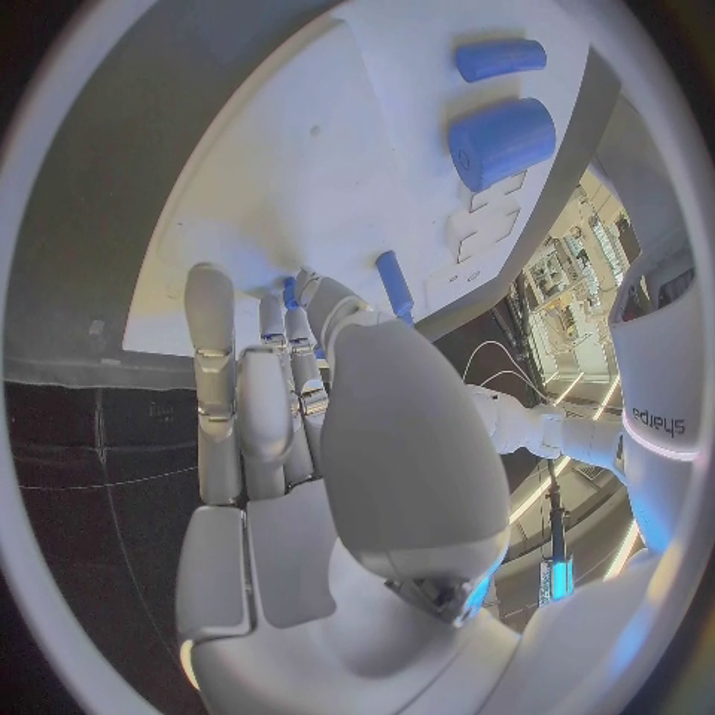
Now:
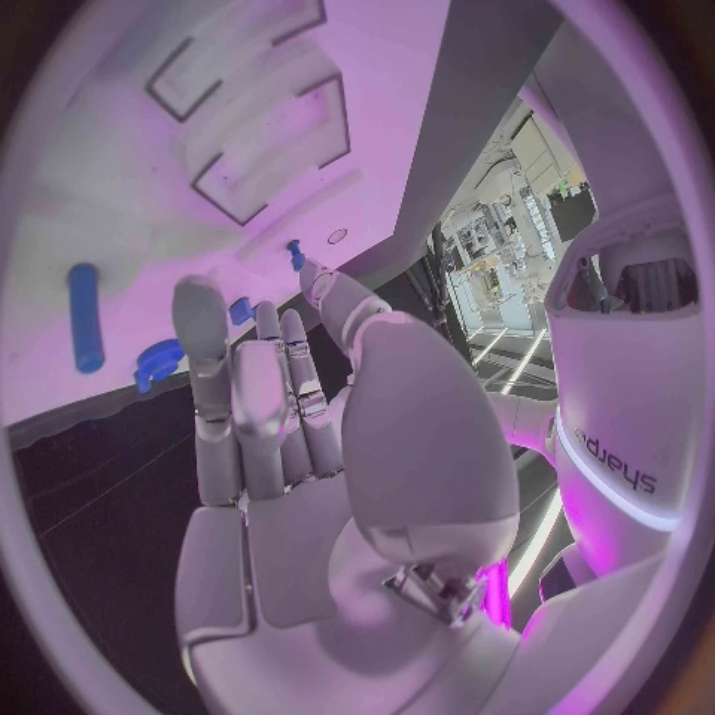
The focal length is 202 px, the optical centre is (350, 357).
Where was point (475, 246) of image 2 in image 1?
[549, 283]
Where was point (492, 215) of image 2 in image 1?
[564, 248]
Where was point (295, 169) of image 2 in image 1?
[485, 239]
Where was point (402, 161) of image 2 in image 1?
[515, 229]
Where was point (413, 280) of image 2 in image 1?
[498, 316]
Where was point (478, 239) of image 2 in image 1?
[551, 275]
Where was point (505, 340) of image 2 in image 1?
[581, 386]
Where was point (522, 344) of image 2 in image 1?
[598, 391]
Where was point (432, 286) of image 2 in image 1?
[514, 322]
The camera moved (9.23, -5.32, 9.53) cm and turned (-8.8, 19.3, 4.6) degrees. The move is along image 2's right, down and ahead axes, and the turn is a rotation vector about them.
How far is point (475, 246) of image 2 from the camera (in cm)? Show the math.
In image 1: (549, 283)
Lens distortion: too large to triangulate
Depth by eye ~ 265.7 cm
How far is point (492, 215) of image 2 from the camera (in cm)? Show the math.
In image 1: (564, 248)
Lens distortion: too large to triangulate
Depth by eye ~ 234.1 cm
